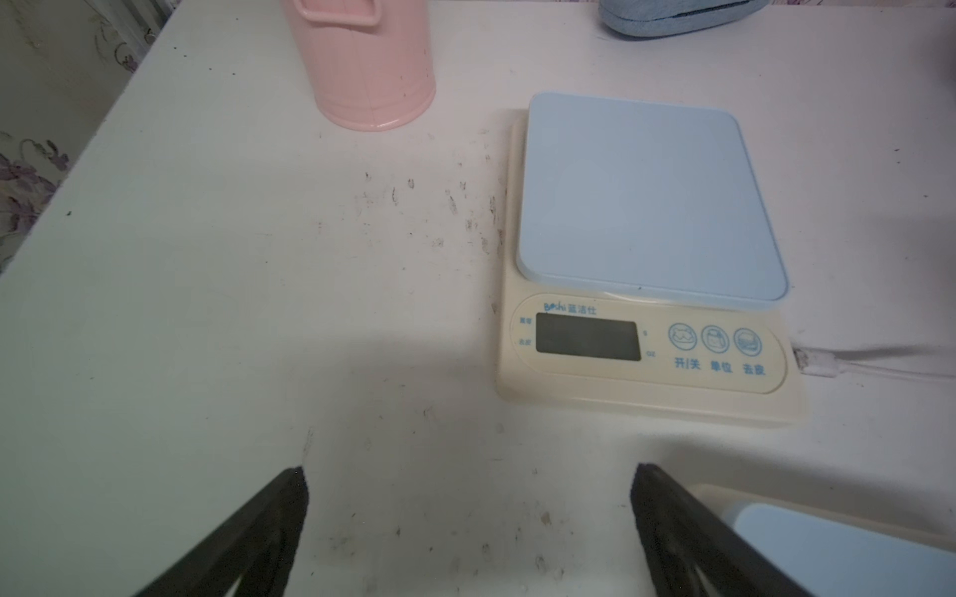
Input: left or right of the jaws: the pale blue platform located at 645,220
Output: right
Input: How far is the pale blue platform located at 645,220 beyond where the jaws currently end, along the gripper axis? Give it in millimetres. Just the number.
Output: 104
